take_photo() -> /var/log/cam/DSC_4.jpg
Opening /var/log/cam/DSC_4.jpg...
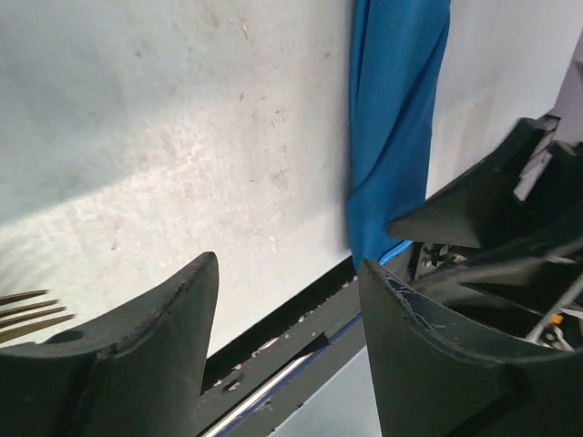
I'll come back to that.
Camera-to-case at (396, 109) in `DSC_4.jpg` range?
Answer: 254 millimetres from the camera.
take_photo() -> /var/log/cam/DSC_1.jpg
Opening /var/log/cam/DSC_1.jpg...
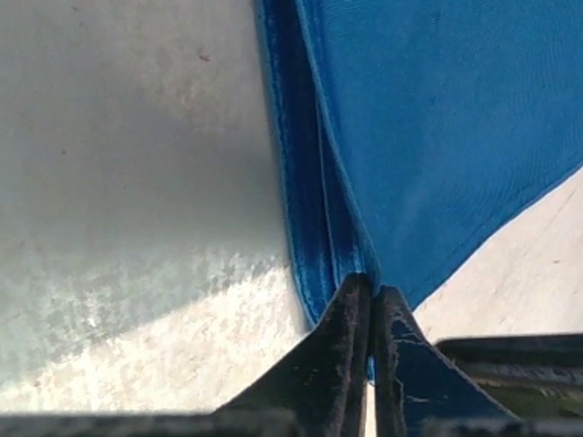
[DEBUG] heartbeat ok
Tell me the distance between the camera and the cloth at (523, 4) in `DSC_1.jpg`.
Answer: It's roughly 148 millimetres from the lens.
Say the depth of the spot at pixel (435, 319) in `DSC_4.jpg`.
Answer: It's 86 millimetres away.
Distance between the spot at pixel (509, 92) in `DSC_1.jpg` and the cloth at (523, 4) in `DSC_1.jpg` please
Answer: Straight line: 25 millimetres.
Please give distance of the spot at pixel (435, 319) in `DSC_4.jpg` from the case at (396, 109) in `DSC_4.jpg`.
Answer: Approximately 196 millimetres.
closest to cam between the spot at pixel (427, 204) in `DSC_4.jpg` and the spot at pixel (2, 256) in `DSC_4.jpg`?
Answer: the spot at pixel (2, 256) in `DSC_4.jpg`
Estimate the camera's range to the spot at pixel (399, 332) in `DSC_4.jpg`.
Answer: Estimated at 91 millimetres.
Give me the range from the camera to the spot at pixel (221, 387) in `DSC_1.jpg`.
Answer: The spot at pixel (221, 387) in `DSC_1.jpg` sits about 162 millimetres away.
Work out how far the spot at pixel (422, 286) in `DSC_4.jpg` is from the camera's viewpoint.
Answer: Roughly 243 millimetres.
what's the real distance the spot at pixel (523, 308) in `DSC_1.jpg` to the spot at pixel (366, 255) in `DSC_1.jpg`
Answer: I'd say 161 millimetres.
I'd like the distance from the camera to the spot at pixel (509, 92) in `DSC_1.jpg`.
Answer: It's 166 millimetres away.
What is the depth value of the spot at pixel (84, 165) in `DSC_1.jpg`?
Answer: The camera is 102 millimetres from the spot at pixel (84, 165) in `DSC_1.jpg`.
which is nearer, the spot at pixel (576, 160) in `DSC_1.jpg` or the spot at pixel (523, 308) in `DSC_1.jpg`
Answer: The spot at pixel (576, 160) in `DSC_1.jpg` is closer.
